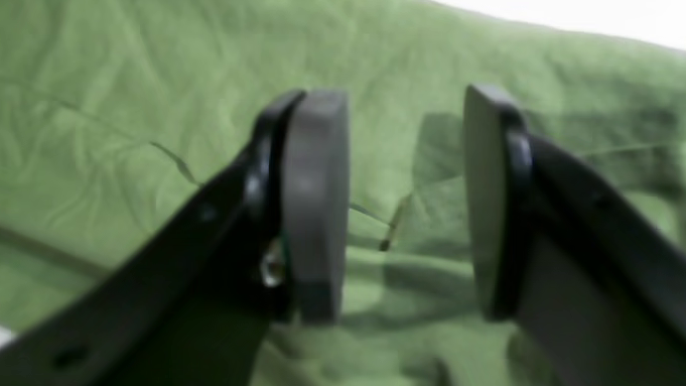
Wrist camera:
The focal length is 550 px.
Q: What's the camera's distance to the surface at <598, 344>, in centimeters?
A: The surface at <598, 344> sits about 7.0 cm away.
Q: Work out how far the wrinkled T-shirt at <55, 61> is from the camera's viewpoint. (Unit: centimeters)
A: I'd say 25.1 cm.
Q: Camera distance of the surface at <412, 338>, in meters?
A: Its depth is about 0.199 m.
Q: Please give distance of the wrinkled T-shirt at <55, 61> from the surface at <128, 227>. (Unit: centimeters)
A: My estimate is 8.5 cm.
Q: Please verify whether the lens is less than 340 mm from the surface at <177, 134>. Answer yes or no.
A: Yes.
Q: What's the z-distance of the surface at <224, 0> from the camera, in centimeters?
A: It's 23.7 cm away.
